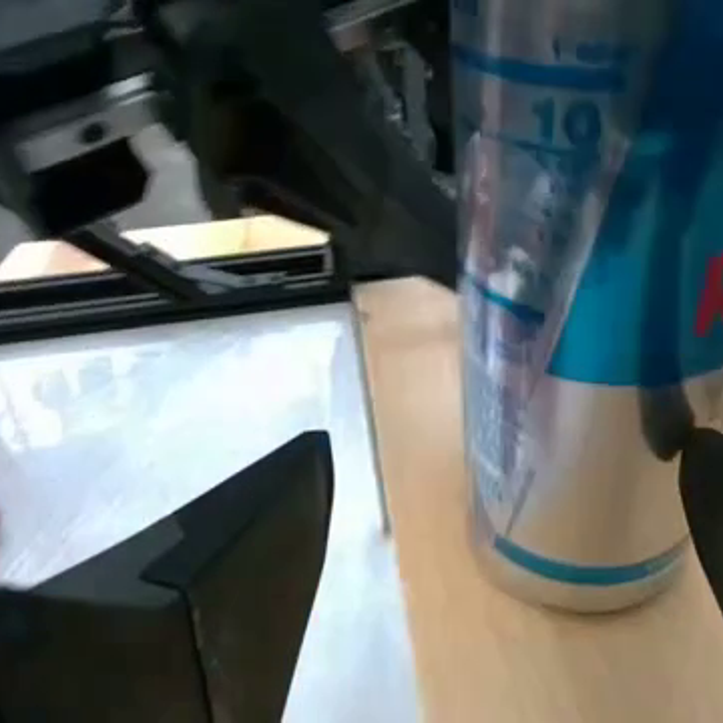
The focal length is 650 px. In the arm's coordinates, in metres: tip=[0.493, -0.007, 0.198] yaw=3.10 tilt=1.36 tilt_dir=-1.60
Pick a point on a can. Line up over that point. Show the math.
Can: pixel (579, 324)
Spot straight below the gripper: (508, 644)
Gap right in the picture ≈ 0.011 m
Gap up in the picture ≈ 0.000 m
Picture right, in the arm's axes = (cos(yaw), sin(yaw)) = (cos(3.10), sin(3.10)) = (-0.999, 0.042)
Picture up, in the arm's axes = (-sin(yaw), cos(yaw)) = (-0.042, -0.999)
Move = gap right · picture right + gap up · picture up = 0.011 · (-0.999, 0.042) + 0.000 · (-0.042, -0.999) = (-0.011, 0.000) m
New position = tip + move = (0.493, -0.007) + (-0.011, 0.000) = (0.482, -0.007) m
Length of the move = √((-0.011)² + 0.000²) = 0.011 m
Lined up before the move (within 0.02 m)? 0.011 < 0.02, so yes
